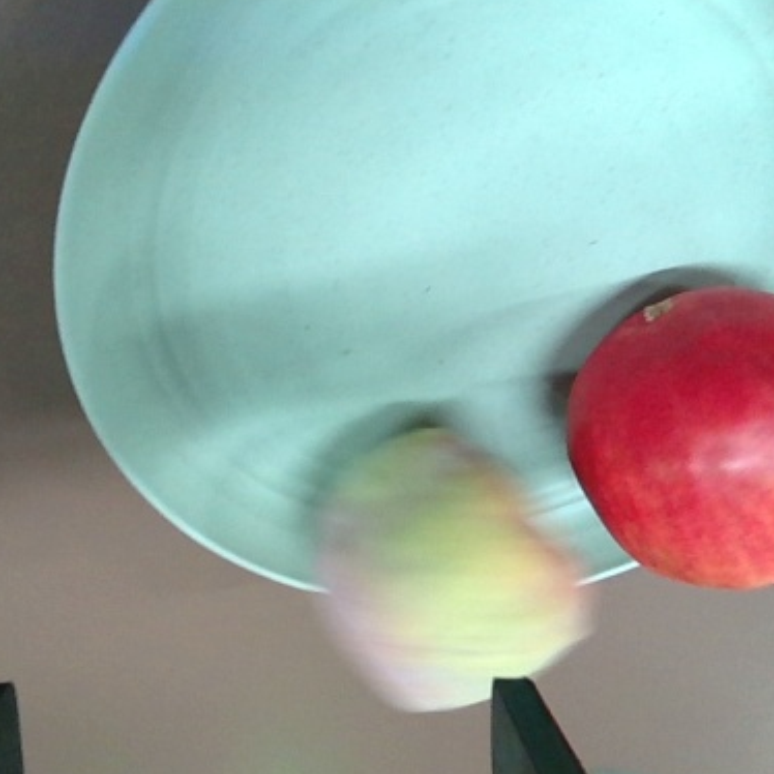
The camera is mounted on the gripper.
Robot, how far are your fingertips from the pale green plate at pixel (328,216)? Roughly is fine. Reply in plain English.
About 5 inches.
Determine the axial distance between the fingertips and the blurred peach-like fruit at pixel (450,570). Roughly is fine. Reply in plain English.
2 inches.
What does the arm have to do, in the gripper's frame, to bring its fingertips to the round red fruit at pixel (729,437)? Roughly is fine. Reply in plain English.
The round red fruit at pixel (729,437) is 4 inches to the right, 2 inches up and 1 inch forward.
